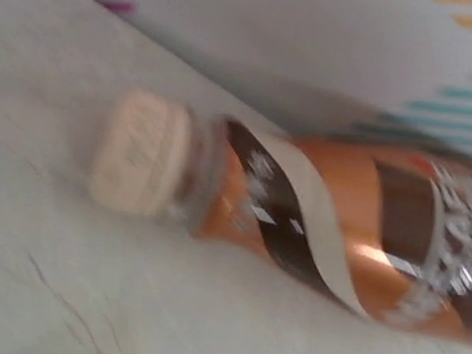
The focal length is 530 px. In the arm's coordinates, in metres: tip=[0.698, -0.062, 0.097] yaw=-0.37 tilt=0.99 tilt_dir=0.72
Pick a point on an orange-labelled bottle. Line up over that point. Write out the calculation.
Orange-labelled bottle: pixel (372, 241)
Spot straight below the gripper: (100, 331)
Error right in the image ≈ 0.055 m
Error up in the image ≈ 0.022 m
Image right, in the arm's axes = (cos(yaw), sin(yaw)) = (cos(-0.37), sin(-0.37)) = (0.932, -0.362)
Image up, in the arm's axes = (-sin(yaw), cos(yaw)) = (0.362, 0.932)
Move = error right × image right + error up × image up = 0.055 × (0.932, -0.362) + 0.022 × (0.362, 0.932) = (0.059, 0.001) m
Target = tip + move = (0.698, -0.062) + (0.059, 0.001) = (0.757, -0.061) m
Length of the move = √(0.059² + 0.001²) = 0.059 m
Lined up before the move (within 0.02 m)? 0.059 ≥ 0.02, so no
